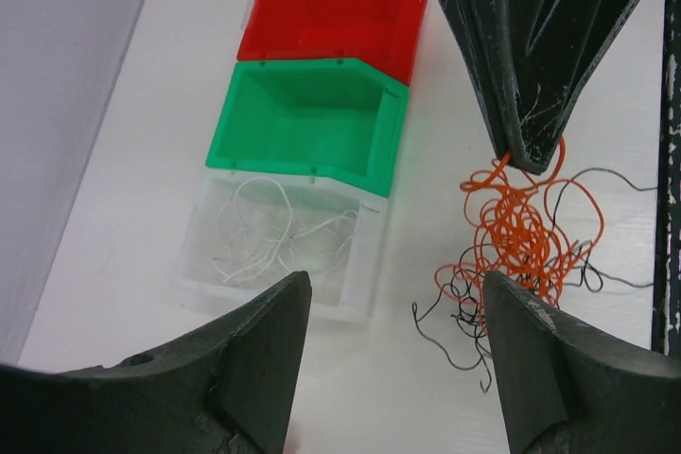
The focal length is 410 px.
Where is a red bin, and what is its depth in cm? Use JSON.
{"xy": [365, 30], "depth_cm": 48.5}
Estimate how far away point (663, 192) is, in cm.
35.8
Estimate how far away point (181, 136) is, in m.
0.53
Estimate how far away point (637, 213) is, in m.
0.36
